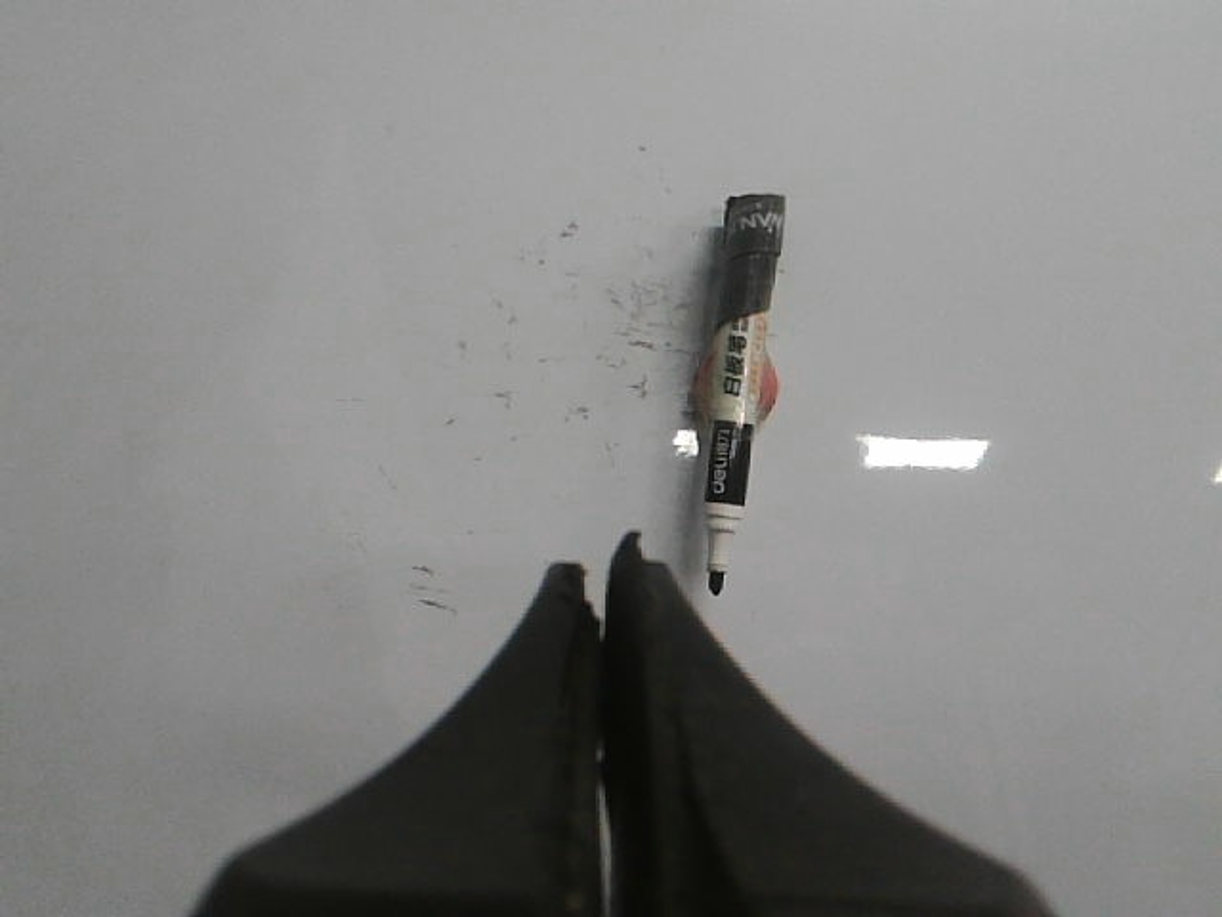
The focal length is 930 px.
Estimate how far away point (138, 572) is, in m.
0.34
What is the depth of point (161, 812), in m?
0.33
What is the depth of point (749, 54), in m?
0.36
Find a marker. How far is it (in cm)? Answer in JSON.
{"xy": [736, 381], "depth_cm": 31.9}
